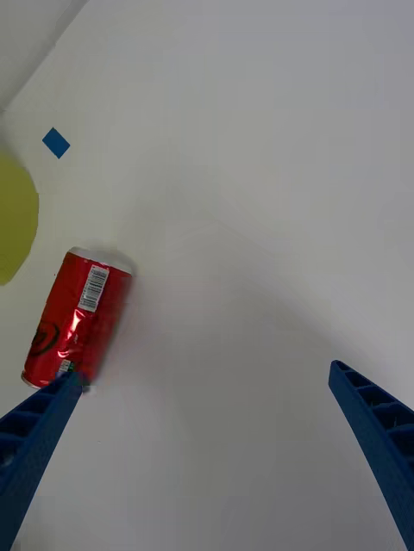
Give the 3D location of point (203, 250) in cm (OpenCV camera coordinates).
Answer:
(-0.2, -2.0, 27.1)

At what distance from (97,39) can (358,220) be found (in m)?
0.338

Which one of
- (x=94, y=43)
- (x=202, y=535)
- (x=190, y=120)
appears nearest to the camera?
(x=202, y=535)

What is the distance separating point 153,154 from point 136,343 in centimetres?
16.8

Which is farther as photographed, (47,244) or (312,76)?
(47,244)

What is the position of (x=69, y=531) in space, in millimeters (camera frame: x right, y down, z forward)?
(-107, 201, 263)

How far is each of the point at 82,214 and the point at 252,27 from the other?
22.8cm

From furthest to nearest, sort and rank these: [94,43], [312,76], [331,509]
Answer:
[94,43]
[312,76]
[331,509]

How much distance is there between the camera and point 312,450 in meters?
0.217

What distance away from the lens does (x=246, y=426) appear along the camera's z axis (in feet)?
0.766

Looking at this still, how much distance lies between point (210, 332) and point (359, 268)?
0.375 ft

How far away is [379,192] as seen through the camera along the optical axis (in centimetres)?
23.3

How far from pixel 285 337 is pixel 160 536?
168mm

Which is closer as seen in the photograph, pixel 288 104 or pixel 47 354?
pixel 47 354

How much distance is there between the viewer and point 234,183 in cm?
27.3

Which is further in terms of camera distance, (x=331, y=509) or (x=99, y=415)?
(x=99, y=415)

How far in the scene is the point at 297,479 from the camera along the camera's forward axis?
216mm

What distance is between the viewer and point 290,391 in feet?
0.749

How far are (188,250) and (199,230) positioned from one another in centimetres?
1.9

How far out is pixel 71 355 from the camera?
24.0 cm

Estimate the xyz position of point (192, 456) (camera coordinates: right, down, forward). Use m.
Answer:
(-0.009, 0.130, 0.242)

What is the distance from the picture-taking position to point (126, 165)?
31.4 centimetres

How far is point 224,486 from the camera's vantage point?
0.756ft
